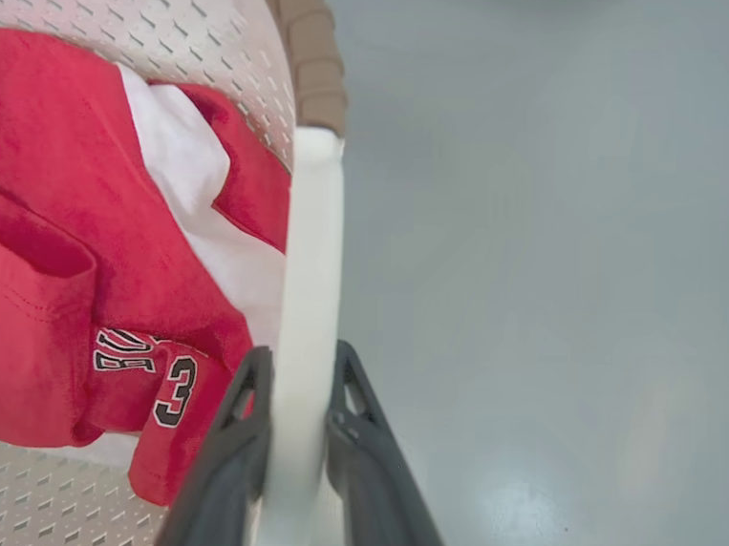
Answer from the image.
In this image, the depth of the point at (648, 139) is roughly 39.6cm.
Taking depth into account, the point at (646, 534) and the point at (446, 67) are 40.1cm apart.
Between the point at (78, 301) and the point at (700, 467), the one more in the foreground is the point at (78, 301).
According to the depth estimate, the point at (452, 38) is 39.4cm from the camera.
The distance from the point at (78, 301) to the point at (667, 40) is 45.1cm.
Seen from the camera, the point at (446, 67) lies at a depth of 39.4cm.
